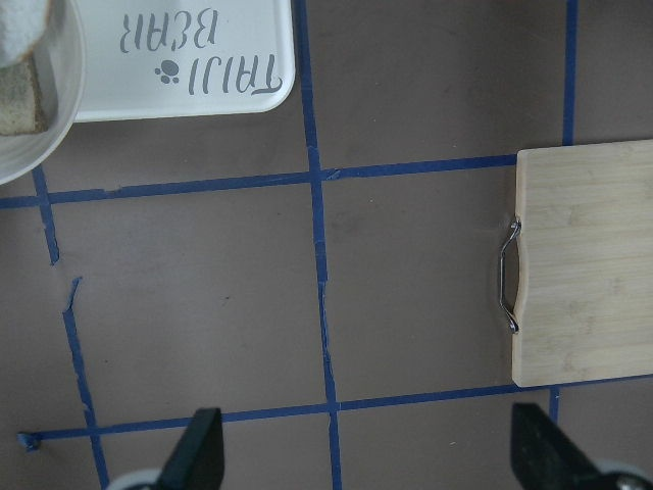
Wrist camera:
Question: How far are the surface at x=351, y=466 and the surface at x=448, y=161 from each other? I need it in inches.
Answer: As the crow flies, the surface at x=351, y=466 to the surface at x=448, y=161 is 13.0 inches.

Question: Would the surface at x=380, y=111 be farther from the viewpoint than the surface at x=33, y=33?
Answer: Yes

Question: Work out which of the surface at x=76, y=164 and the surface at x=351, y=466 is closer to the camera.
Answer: Checking the surface at x=76, y=164 against the surface at x=351, y=466, the one with less depth is the surface at x=76, y=164.

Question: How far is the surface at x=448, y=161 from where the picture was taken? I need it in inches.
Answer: The surface at x=448, y=161 appears at a camera distance of 17.1 inches.

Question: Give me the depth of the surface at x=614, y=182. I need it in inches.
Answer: From where the picture was taken, the surface at x=614, y=182 is about 17.0 inches away.

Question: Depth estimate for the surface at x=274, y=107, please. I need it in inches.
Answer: From the viewpoint of this photo, the surface at x=274, y=107 is 16.3 inches away.

